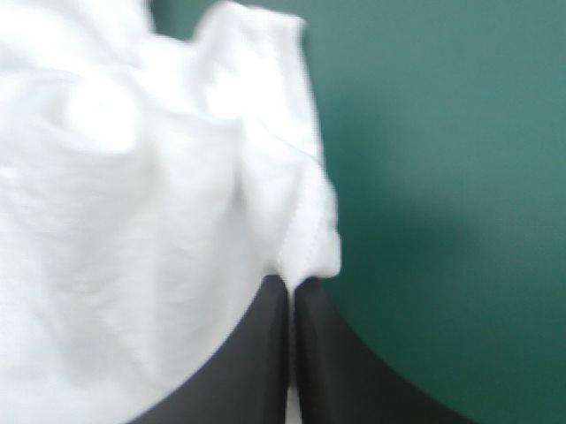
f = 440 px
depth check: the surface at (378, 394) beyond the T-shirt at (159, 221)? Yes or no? No
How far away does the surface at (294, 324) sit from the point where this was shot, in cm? ~10.6 cm
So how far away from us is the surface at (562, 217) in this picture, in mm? ~150 mm
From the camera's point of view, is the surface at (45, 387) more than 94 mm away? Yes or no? Yes
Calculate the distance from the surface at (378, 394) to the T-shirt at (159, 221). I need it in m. ~0.112 m
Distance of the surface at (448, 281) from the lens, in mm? ~159 mm
